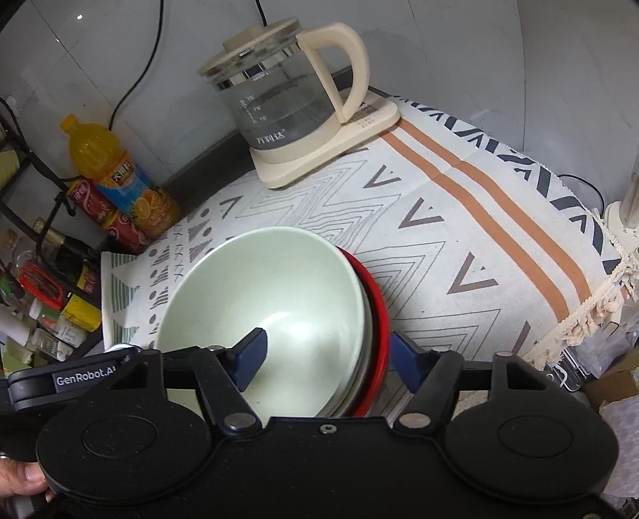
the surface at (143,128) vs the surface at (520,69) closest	surface at (143,128)
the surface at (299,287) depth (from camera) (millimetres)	192
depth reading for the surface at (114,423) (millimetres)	46
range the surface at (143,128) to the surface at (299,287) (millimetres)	441
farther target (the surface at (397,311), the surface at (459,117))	surface at (459,117)
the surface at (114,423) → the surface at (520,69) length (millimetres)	1007
